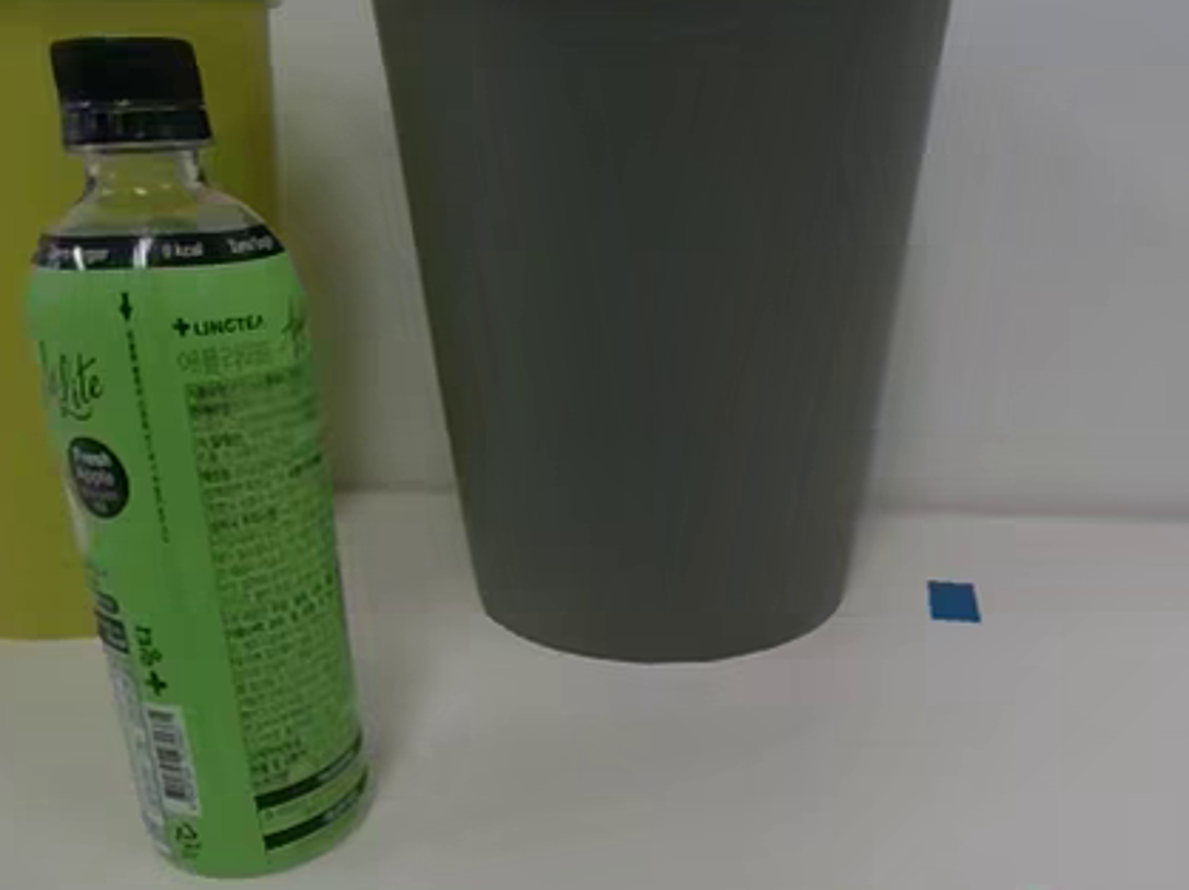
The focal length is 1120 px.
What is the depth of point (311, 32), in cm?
50.2
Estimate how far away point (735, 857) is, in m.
0.313
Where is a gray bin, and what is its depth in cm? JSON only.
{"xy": [664, 288], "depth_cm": 35.0}
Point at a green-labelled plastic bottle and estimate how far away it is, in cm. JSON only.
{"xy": [200, 513], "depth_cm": 26.0}
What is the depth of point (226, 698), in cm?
28.0
